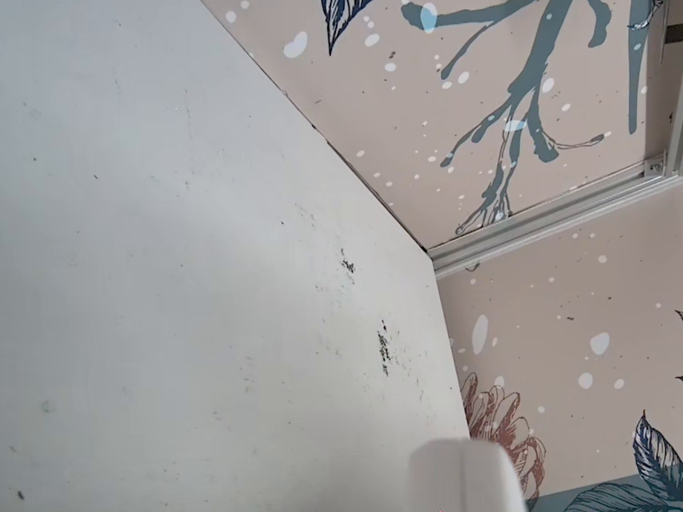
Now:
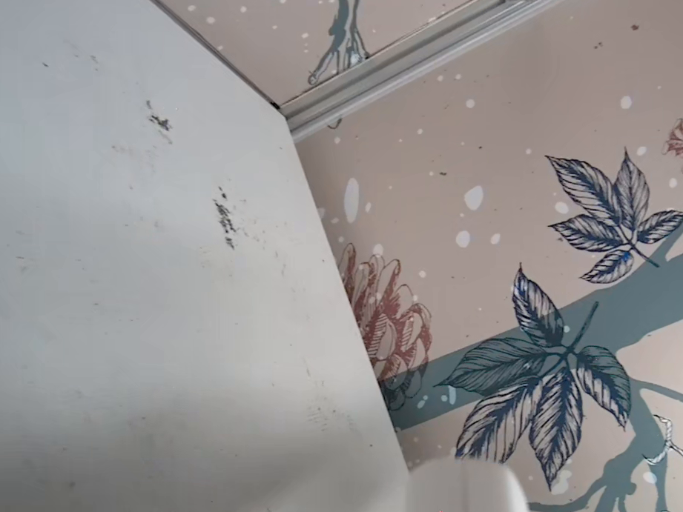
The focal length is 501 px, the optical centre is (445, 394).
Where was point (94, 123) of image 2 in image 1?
[306, 267]
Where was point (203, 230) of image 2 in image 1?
[368, 358]
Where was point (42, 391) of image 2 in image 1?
[244, 501]
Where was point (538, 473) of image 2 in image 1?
out of view
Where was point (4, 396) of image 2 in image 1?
[219, 504]
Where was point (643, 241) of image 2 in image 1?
out of view
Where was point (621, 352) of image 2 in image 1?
out of view
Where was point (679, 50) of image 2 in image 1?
out of view
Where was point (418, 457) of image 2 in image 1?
out of view
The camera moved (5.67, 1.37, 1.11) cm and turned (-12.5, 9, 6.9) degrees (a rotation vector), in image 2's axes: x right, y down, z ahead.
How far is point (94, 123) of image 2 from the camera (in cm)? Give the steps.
In image 1: (306, 267)
Lens distortion: small, but non-square pixels can throw off triangulation
Depth ≈ 36.6 cm
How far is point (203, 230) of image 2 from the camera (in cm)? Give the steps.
In image 1: (368, 358)
Lens distortion: small, but non-square pixels can throw off triangulation
Depth ≈ 45.9 cm
